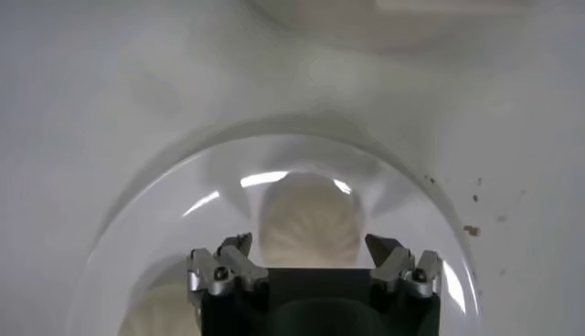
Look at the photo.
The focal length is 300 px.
<question>Give me the difference in range between the spot at pixel (x=336, y=26) and the spot at pixel (x=144, y=304), the first being farther.</question>
<answer>Approximately 42 millimetres.</answer>
<question>Estimate the distance between the camera and the spot at pixel (x=484, y=95).</question>
<answer>Approximately 277 millimetres.</answer>
<question>Estimate depth: the spot at pixel (x=420, y=119).</question>
<answer>Approximately 271 millimetres.</answer>
<question>Please report the distance between the lens and the spot at pixel (x=413, y=194).</question>
<answer>Approximately 247 millimetres.</answer>
<question>Find the distance between the spot at pixel (x=128, y=154) and the camera.</question>
<answer>Approximately 245 millimetres.</answer>
<question>Please tell me the depth of the spot at pixel (x=428, y=188) as seen from the camera.</question>
<answer>Approximately 269 millimetres.</answer>
